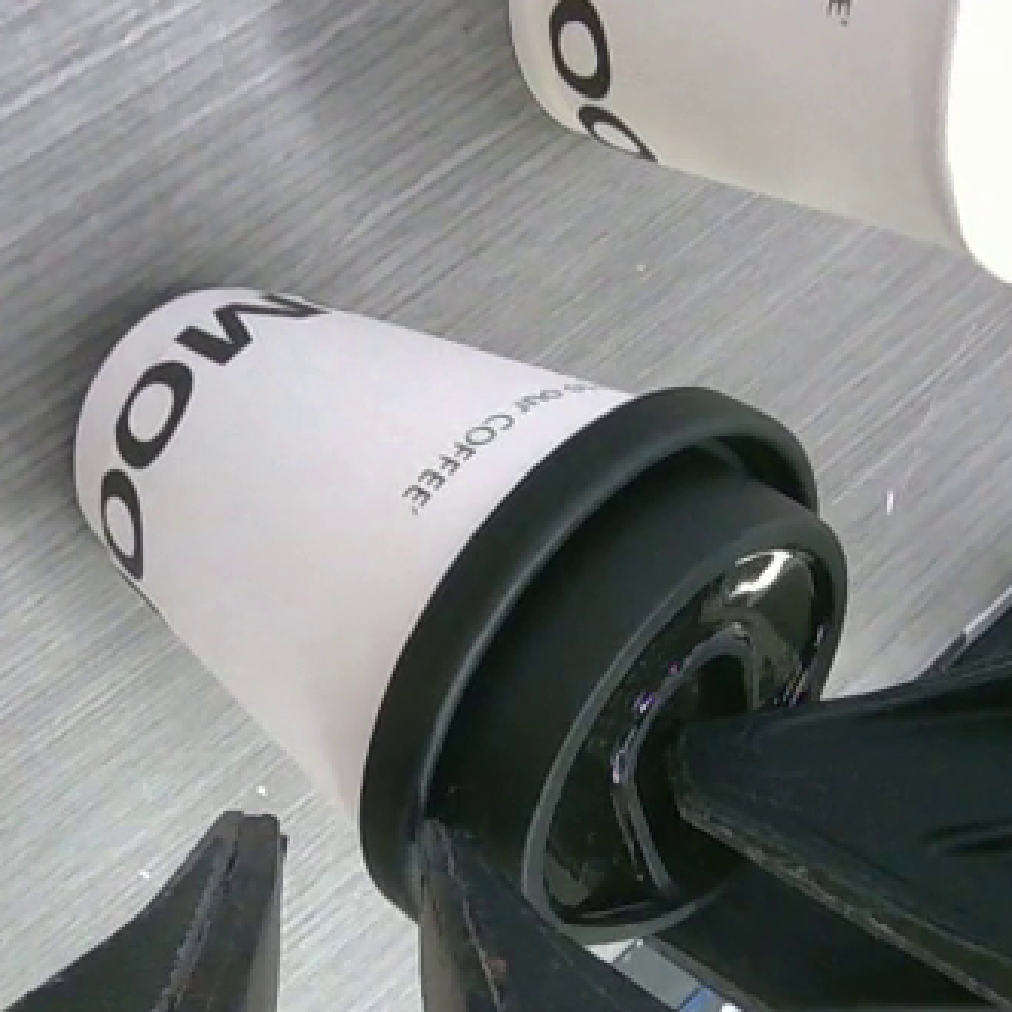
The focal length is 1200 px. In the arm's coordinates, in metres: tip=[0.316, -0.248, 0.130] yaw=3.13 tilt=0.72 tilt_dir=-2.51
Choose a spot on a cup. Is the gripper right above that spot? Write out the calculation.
Cup: pixel (989, 102)
Spot straight below the gripper: (10, 559)
Gap right in the image ≈ 0.114 m
Gap up in the image ≈ 0.082 m
Image right, in the arm's axes = (cos(yaw), sin(yaw)) = (cos(3.13), sin(3.13)) = (-1.000, 0.012)
Image up, in the arm's axes = (-sin(yaw), cos(yaw)) = (-0.012, -1.000)
Move = gap right × image right + gap up × image up = 0.114 × (-1.000, 0.012) + 0.082 × (-0.012, -1.000) = (-0.115, -0.081) m
Target = tip + move = (0.316, -0.248) + (-0.115, -0.081) = (0.201, -0.329) m
Distance to move = √((-0.115)² + (-0.081)²) = 0.141 m
Lined up (within 0.02 m)? 0.141 ≥ 0.02, so no
